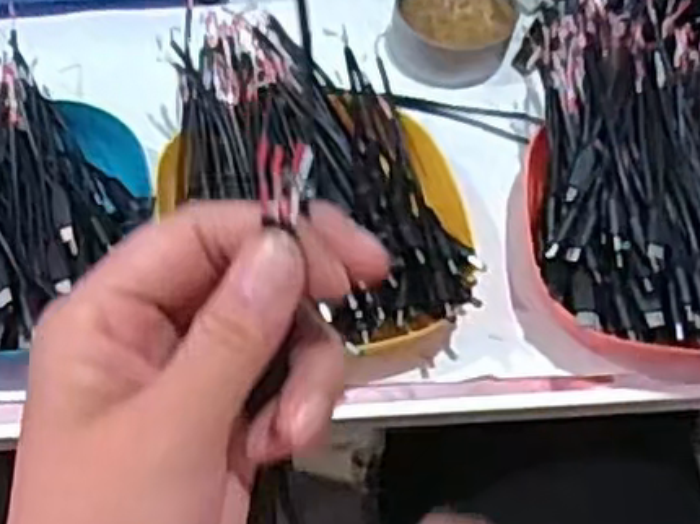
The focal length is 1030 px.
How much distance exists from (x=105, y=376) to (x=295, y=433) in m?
0.051

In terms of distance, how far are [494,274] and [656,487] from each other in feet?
0.471

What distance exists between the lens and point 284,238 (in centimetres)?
25.3

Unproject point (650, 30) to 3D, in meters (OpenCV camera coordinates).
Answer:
(0.141, -0.110, 0.525)

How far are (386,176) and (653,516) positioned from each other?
0.222 metres

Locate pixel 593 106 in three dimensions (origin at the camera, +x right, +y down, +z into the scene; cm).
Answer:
(10.9, -7.0, 49.8)

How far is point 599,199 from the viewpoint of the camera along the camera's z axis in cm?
47.6

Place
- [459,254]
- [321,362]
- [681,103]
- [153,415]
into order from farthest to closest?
[681,103] > [459,254] > [321,362] > [153,415]

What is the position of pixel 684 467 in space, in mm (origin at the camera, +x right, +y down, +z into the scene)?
(171, 107, 557)

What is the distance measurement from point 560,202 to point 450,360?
0.279 ft

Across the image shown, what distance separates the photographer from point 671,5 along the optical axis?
53.4cm

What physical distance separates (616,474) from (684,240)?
129 mm

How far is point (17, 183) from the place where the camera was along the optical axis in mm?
452

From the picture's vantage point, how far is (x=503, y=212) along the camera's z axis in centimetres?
51.8

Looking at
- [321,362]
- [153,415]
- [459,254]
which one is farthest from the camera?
[459,254]

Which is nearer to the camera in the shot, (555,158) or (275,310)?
(275,310)

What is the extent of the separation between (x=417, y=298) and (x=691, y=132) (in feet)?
0.522

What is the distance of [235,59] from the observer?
49.0 cm

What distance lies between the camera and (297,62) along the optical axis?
500mm

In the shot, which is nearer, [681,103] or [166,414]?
[166,414]

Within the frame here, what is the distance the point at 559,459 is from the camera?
522 mm

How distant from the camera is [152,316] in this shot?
25.6 centimetres

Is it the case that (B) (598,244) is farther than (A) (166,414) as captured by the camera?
Yes
